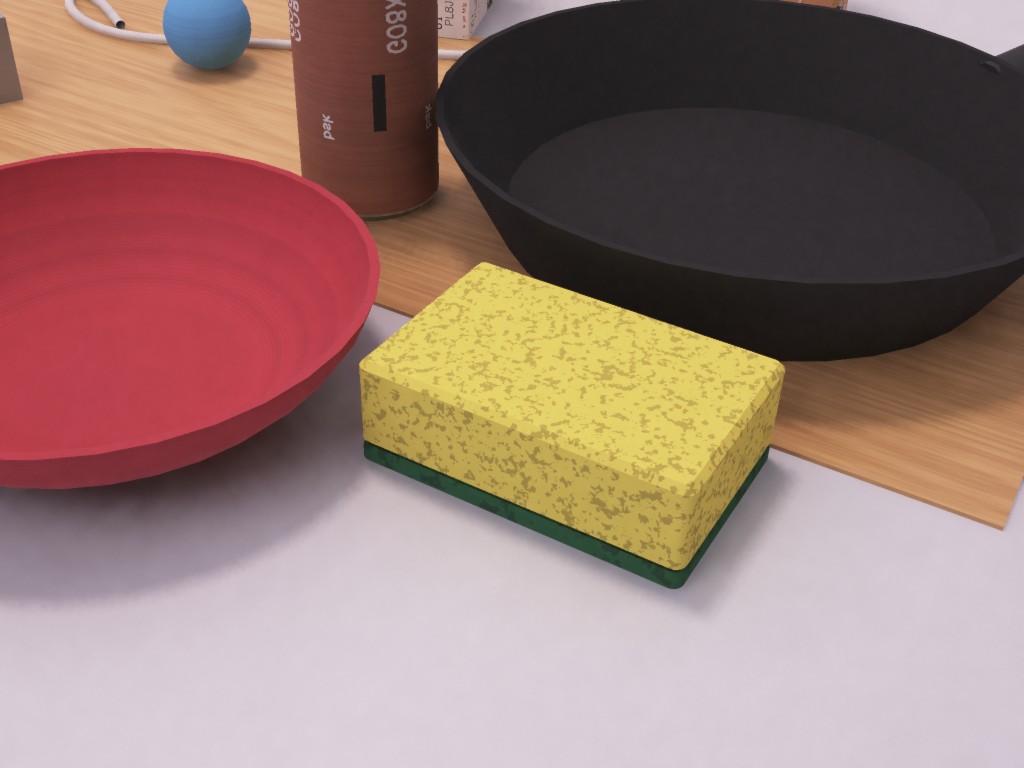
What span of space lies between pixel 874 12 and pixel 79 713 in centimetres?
56.1

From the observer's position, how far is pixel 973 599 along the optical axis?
0.324 m

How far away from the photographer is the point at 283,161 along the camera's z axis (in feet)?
1.669

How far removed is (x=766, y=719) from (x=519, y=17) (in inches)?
17.91

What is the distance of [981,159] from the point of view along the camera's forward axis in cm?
49.4

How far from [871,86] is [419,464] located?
0.299 m

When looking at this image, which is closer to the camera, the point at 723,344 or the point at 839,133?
the point at 723,344

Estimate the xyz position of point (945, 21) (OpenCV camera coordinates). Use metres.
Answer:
(0.233, -0.195, 0.666)

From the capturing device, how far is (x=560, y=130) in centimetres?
52.8

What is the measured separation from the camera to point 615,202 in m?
0.481

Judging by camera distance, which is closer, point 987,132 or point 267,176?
point 267,176

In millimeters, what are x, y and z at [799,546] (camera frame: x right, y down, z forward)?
(78, 44, 338)

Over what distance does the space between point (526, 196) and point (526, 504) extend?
18.2cm

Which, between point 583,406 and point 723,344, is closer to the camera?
point 583,406

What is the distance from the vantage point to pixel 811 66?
546 millimetres

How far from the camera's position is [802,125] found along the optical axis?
0.542 metres

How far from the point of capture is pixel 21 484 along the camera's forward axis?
0.312m
